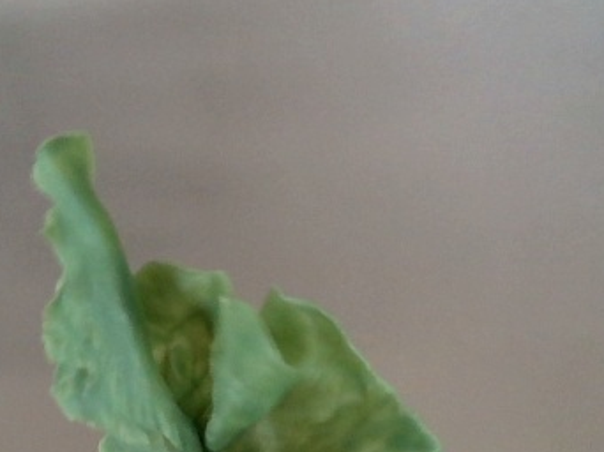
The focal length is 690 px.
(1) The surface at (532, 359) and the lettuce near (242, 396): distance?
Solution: About 430 mm.
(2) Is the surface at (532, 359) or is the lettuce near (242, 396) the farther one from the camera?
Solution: The surface at (532, 359).
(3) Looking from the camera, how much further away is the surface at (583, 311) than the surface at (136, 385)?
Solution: About 357 mm.
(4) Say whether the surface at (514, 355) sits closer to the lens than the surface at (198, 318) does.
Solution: No.
